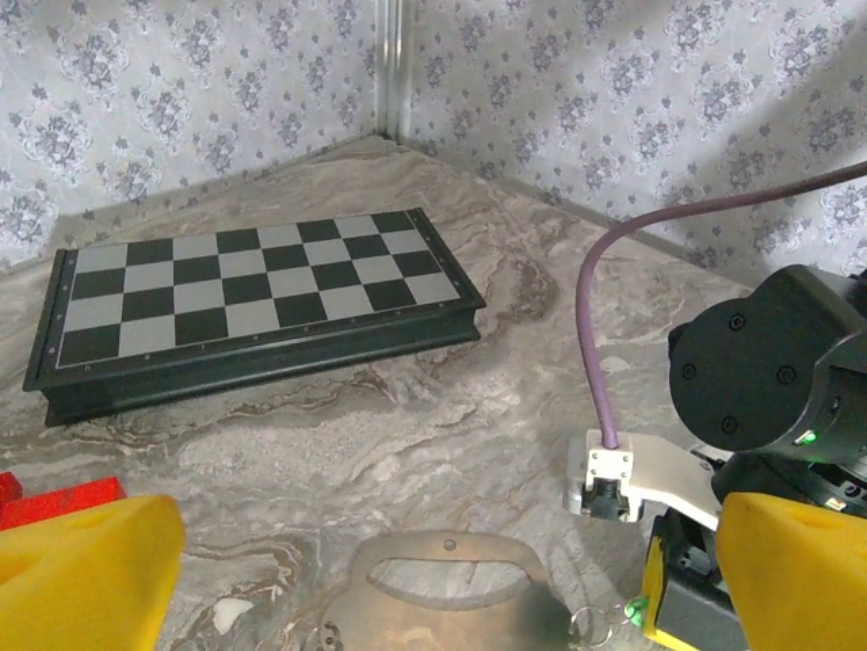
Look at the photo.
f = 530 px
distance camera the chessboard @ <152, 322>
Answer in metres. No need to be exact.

0.43

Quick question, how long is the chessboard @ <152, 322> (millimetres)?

355

